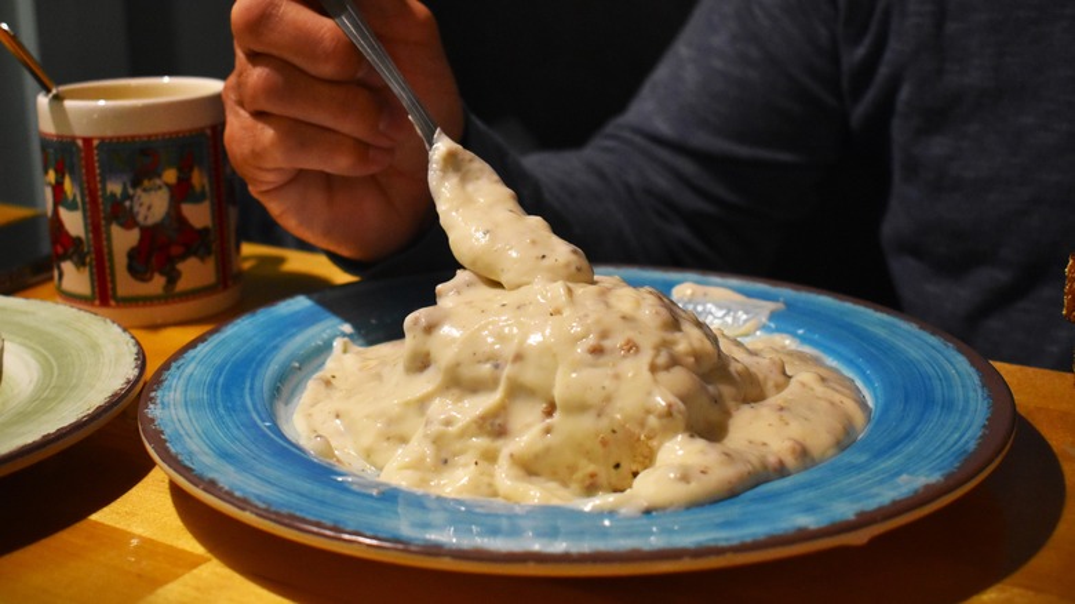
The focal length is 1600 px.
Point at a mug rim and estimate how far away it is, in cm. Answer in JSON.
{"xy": [134, 83], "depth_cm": 70.1}
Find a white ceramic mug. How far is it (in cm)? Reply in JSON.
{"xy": [139, 197], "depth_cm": 65.6}
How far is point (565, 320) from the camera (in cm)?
50.7
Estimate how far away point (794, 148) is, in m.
0.855
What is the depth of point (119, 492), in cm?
50.2
